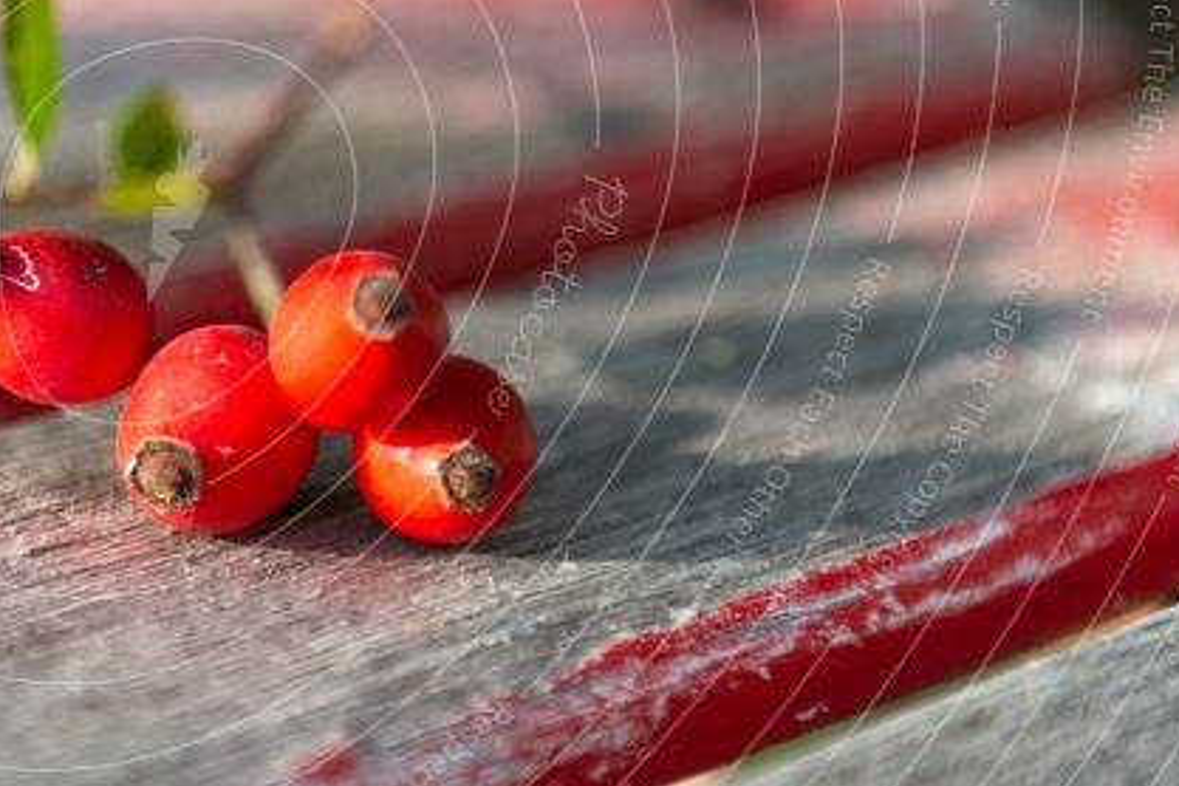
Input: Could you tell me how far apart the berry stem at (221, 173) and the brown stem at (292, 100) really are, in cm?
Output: 1.9 cm
